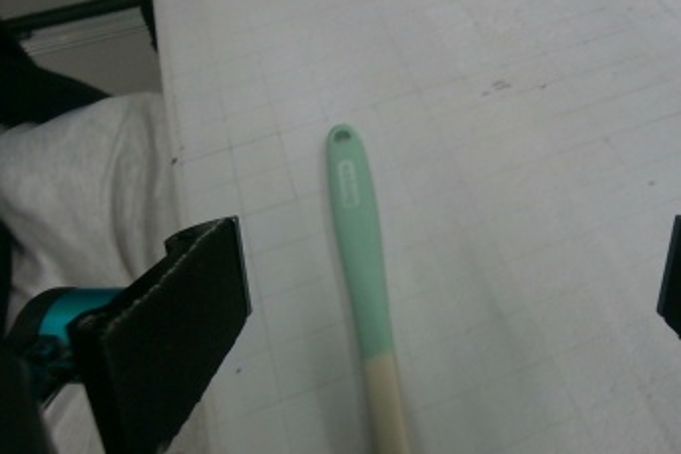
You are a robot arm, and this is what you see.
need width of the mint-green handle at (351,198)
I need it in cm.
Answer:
1.7 cm
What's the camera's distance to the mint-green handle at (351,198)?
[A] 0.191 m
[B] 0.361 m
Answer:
A
